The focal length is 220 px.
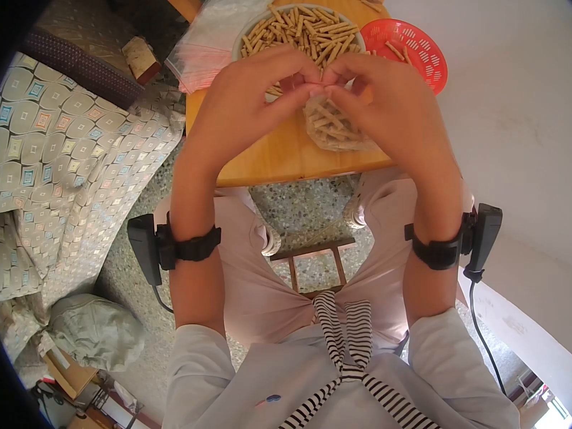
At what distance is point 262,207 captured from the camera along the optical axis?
0.812 m

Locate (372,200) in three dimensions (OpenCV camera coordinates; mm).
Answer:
(149, -24, 361)

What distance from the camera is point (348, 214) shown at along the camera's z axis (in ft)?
2.264

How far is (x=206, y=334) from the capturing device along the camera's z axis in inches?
8.72

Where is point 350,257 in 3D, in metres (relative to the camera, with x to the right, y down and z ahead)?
(0.245, 0.167, 0.807)

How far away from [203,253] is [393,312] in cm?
31.3

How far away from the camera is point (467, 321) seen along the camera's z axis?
84.5 cm

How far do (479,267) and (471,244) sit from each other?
0.031 meters

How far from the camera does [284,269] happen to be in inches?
33.01

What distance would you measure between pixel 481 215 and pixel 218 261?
0.296m

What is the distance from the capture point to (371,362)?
21.9 cm

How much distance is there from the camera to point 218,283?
0.262 meters

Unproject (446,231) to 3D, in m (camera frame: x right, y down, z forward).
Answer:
(0.145, 0.016, 0.160)

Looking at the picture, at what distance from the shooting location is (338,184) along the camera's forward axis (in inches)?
30.21

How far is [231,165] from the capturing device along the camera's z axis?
0.358 metres

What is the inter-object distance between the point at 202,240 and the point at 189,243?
14 mm
